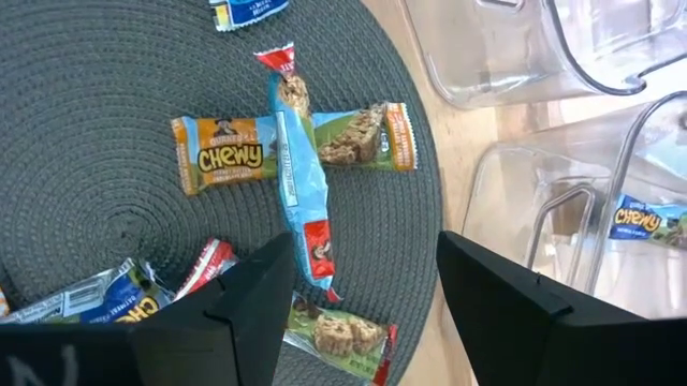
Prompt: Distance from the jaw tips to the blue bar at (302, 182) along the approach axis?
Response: 60 millimetres.

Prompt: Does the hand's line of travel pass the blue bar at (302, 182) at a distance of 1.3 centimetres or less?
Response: No.

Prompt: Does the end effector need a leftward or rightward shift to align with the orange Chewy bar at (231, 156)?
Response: Left.

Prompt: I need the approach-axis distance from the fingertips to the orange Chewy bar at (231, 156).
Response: 82 millimetres.

